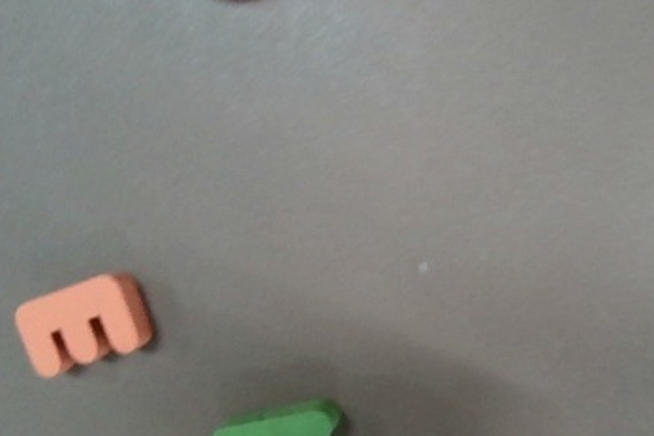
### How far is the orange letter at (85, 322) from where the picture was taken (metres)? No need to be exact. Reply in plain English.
About 0.19 meters from the camera.

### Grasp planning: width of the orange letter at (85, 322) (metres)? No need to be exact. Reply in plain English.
Around 0.02 meters across.

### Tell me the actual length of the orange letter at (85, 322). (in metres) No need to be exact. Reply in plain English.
I'd guess 0.03 meters.

